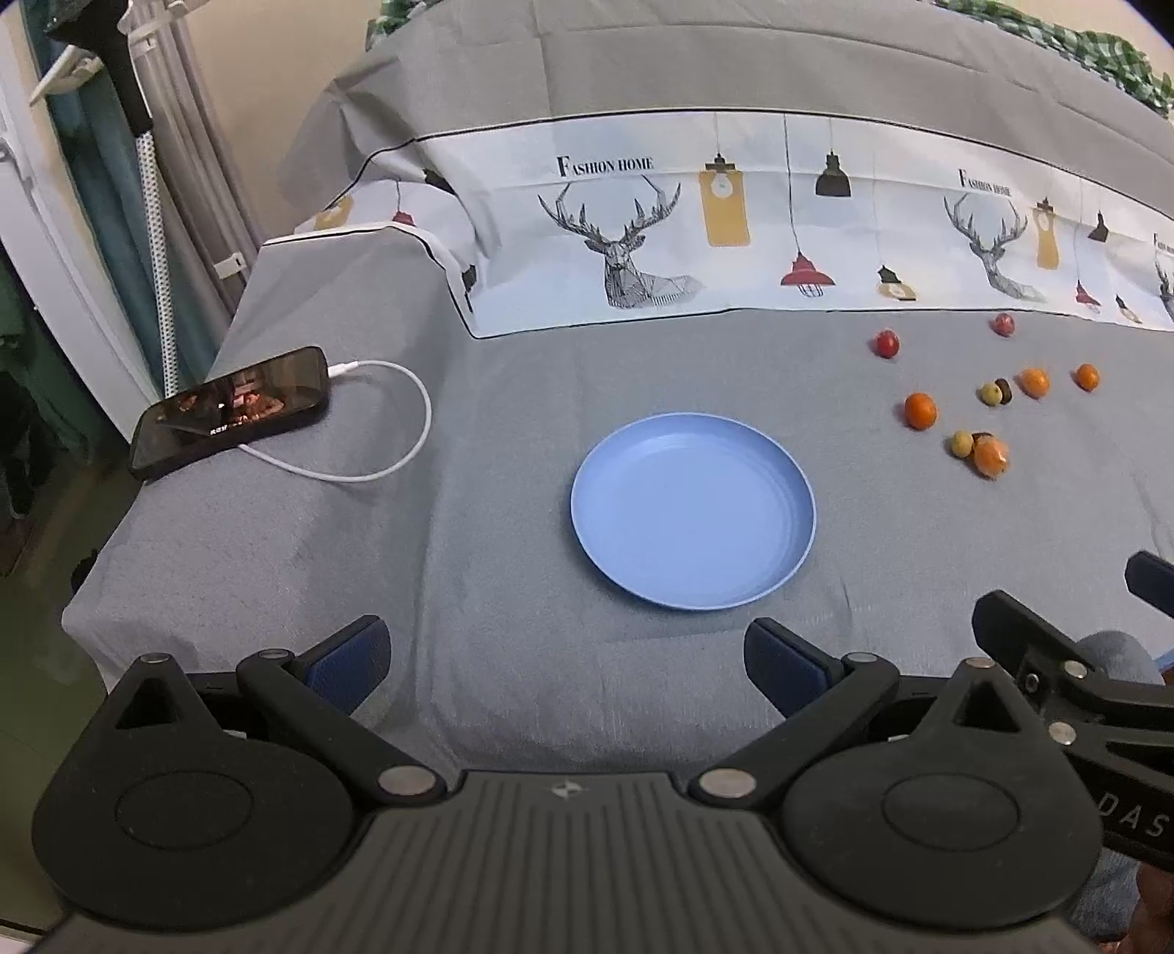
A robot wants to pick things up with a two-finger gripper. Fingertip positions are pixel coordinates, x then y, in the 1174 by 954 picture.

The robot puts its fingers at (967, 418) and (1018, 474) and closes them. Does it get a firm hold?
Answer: No

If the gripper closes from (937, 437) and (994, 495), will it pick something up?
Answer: No

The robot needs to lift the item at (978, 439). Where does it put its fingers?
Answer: [[958, 426], [1002, 487]]

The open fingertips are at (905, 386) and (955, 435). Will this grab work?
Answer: No

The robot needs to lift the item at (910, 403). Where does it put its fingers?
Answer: [[893, 391], [944, 441]]

